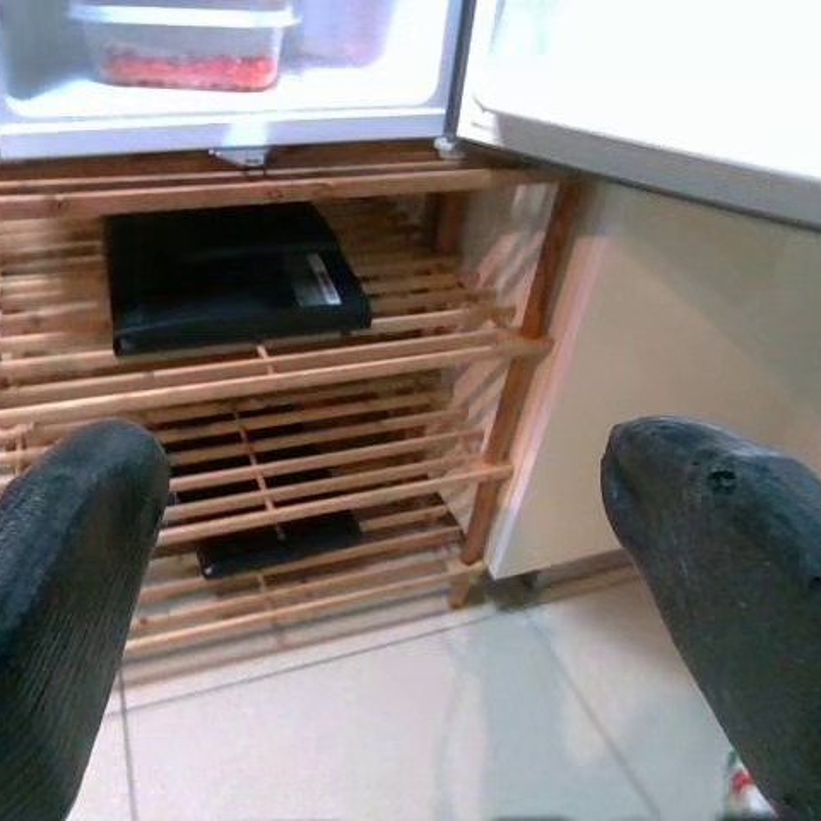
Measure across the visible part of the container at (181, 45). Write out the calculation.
Real size ≈ 15.3 cm
Endpoints: (88, 45), (281, 45)
Size in the image = 281 - 88 = 193 px
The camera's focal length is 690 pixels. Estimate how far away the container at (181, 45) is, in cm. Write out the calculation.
Depth = focal length · real size / size in the image = 690 · 15.3 / 193 = 54.7 cm
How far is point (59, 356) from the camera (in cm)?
64.6
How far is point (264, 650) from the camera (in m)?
0.894
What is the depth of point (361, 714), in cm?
84.0
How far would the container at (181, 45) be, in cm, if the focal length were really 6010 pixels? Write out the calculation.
Depth = focal length · real size / size in the image = 6010 · 15.3 / 193 = 476.4 cm
